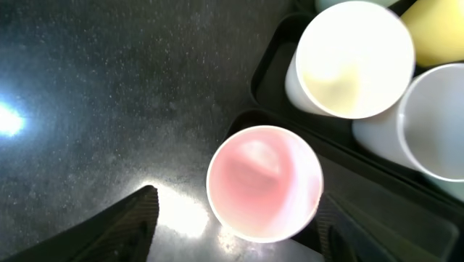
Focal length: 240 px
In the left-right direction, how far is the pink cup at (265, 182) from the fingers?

right: 2.4 centimetres

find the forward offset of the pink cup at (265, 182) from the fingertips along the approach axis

7.4 centimetres

